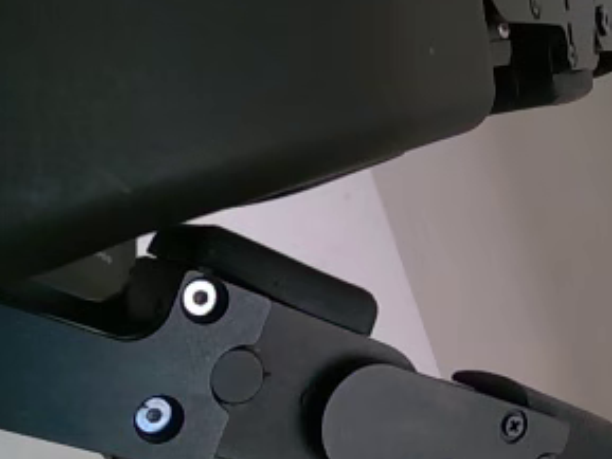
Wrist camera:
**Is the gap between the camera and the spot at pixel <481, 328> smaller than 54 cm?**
nope

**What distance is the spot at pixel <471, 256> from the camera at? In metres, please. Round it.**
0.66

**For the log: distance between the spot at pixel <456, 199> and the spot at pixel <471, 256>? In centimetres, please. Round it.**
5

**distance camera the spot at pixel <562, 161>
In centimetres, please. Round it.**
64

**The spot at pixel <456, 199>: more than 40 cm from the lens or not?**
yep

